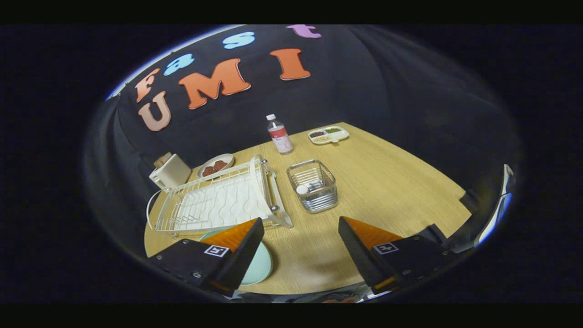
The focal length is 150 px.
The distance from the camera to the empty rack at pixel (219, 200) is 0.411 m.
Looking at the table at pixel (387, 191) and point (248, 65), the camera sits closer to the table at pixel (387, 191).
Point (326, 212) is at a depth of 0.295 m.
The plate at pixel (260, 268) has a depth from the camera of 0.203 m.
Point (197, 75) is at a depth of 0.466 m.
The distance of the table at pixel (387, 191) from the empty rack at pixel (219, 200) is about 0.463 m.
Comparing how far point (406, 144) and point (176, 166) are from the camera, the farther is point (406, 144).
